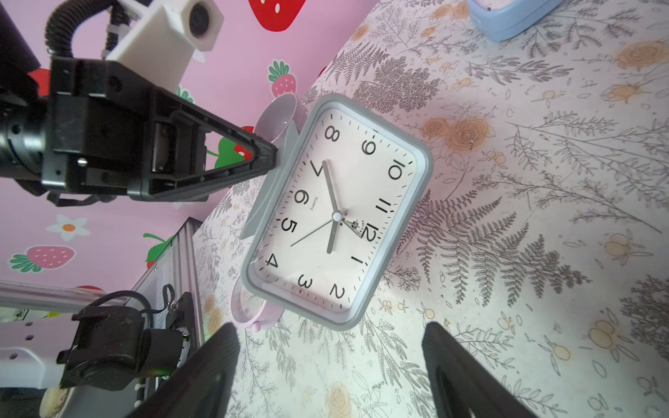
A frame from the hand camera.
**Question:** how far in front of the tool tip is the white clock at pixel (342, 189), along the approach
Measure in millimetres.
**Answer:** 89

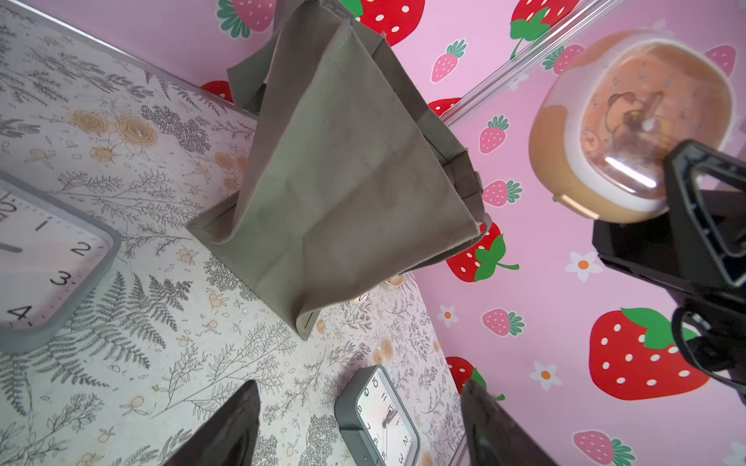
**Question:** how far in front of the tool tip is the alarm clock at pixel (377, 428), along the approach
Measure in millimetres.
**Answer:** 162

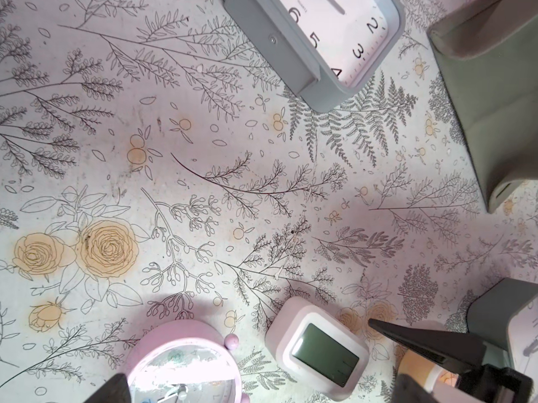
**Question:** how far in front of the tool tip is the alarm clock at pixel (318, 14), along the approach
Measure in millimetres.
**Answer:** 202

